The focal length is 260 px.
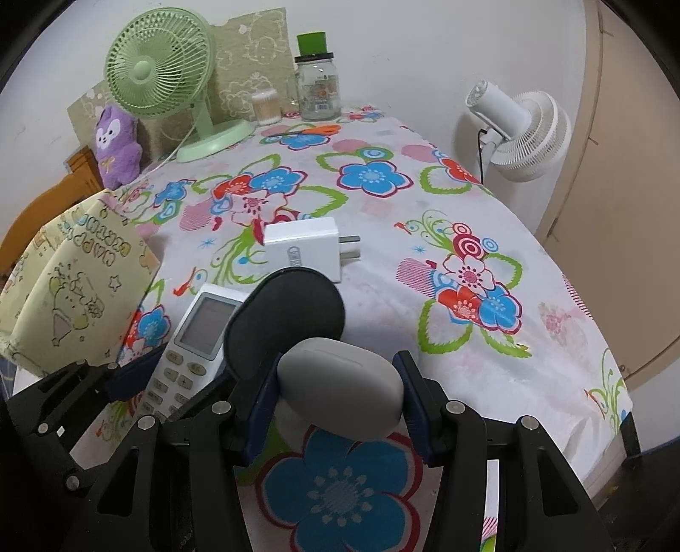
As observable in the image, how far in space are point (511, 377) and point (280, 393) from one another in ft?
0.422

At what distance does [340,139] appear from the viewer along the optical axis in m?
0.341

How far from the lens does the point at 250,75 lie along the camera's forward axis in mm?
407

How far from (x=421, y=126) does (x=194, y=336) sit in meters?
0.733

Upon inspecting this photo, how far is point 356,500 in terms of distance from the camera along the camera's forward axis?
9.7 centimetres

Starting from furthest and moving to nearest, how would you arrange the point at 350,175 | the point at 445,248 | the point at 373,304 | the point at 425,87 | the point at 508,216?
the point at 425,87
the point at 350,175
the point at 508,216
the point at 445,248
the point at 373,304

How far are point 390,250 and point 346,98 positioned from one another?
533 mm

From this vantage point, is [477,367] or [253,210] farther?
[253,210]

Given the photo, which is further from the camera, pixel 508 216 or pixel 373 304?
pixel 508 216

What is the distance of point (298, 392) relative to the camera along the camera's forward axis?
0.098m

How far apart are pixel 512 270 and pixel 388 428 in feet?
0.520

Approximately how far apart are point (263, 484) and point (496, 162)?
2.410ft

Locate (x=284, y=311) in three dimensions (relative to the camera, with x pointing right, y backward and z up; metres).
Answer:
(-0.025, -0.124, -0.010)

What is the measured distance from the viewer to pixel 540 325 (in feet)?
0.461

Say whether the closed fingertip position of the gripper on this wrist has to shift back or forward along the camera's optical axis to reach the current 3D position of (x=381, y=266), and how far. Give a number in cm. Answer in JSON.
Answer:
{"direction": "forward", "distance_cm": 5.4}

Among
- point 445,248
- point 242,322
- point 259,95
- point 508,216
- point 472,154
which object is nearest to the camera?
point 242,322

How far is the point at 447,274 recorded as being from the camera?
176mm

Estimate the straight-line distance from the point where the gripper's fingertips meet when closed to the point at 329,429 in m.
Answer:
0.036

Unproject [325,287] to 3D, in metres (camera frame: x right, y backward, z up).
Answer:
(-0.006, -0.137, 0.002)

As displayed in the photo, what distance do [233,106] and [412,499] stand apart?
694mm

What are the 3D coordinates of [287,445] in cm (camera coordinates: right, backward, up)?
(-2.6, -11.7, -8.0)

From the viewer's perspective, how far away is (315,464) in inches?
4.32

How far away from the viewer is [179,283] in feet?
0.636

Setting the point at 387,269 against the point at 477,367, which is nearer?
the point at 477,367

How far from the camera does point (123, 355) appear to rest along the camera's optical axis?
155 mm

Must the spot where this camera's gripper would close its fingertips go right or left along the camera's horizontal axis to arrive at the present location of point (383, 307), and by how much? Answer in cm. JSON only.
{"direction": "right", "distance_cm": 2.8}

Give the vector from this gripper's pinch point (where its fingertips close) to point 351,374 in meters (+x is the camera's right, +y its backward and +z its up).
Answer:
(0.003, 0.044, 0.008)
